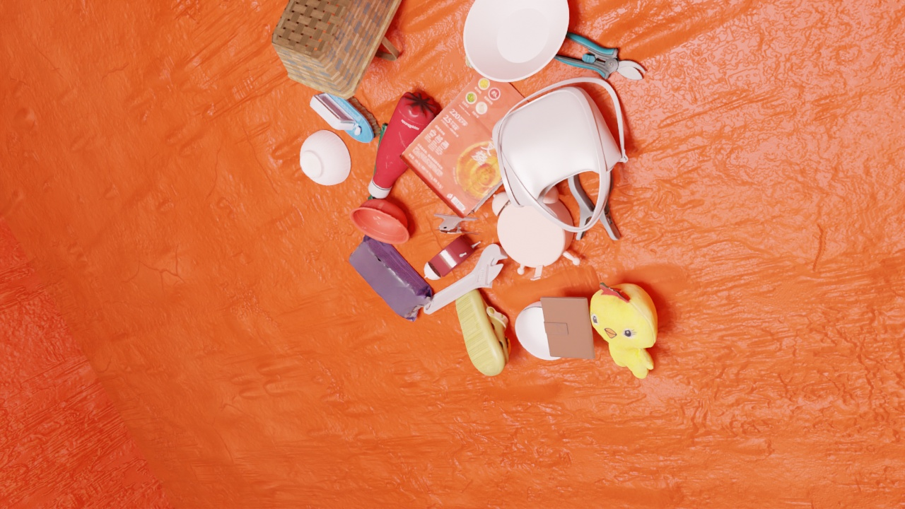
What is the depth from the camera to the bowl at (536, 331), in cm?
122.5
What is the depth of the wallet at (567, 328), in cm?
115.7
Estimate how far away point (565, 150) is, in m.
0.983
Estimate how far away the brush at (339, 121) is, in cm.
127.5
